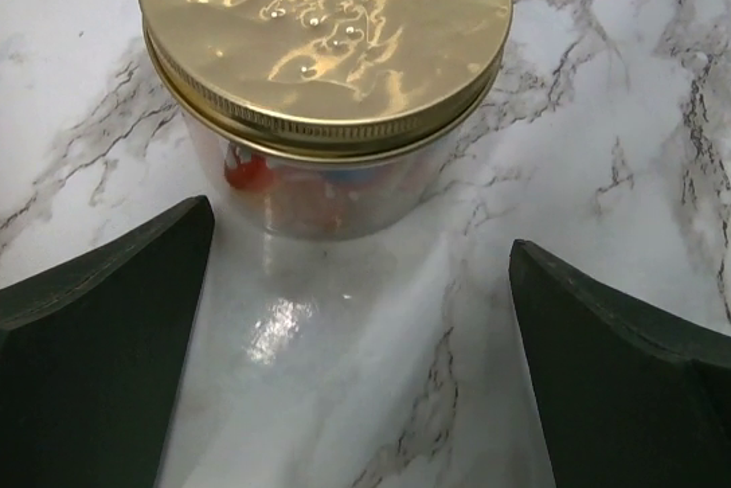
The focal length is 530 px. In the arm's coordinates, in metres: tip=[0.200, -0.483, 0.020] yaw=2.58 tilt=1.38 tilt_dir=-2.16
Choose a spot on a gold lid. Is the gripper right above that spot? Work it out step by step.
Gold lid: pixel (324, 0)
Where the gripper would land: (361, 254)
Offset right in the image ≈ -0.016 m
Offset up in the image ≈ 0.033 m
Image right, in the arm's axes = (cos(yaw), sin(yaw)) = (cos(2.58), sin(2.58)) = (-0.846, 0.533)
Image up, in the arm's axes = (-sin(yaw), cos(yaw)) = (-0.533, -0.846)
Move = offset right × image right + offset up × image up = -0.016 × (-0.846, 0.533) + 0.033 × (-0.533, -0.846) = (-0.004, -0.036) m
Target = tip + move = (0.200, -0.483) + (-0.004, -0.036) = (0.196, -0.519) m
Length of the move = √((-0.004)² + (-0.036)²) = 0.036 m
Lined up (within 0.02 m)? 0.036 ≥ 0.02, so no
